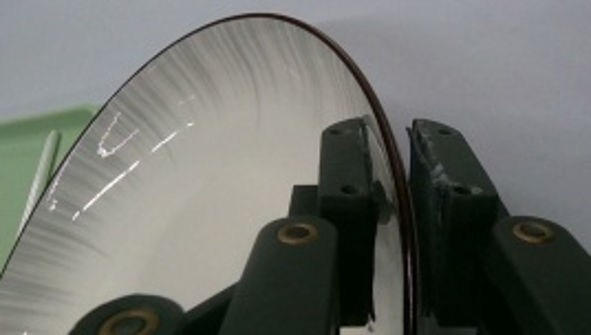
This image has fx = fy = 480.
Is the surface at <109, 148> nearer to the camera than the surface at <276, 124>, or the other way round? The surface at <276, 124> is closer to the camera.
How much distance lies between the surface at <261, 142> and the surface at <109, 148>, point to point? Straight line: 67 mm.
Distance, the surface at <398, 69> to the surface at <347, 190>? roughly 71 mm
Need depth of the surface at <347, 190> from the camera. Depth: 83 mm.
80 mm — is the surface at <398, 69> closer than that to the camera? no
